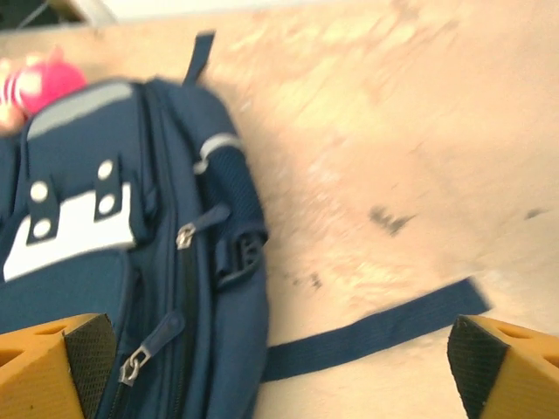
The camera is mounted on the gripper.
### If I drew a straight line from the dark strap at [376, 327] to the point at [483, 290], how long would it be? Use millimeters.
Best guess: 77 millimeters.

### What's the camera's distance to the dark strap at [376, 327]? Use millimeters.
238 millimeters or so.

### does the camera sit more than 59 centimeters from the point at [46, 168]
nope

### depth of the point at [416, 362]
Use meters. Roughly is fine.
Around 0.22 meters.

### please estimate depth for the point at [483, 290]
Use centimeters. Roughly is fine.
The camera is 23 centimeters from the point at [483, 290].

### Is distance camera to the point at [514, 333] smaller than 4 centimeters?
nope

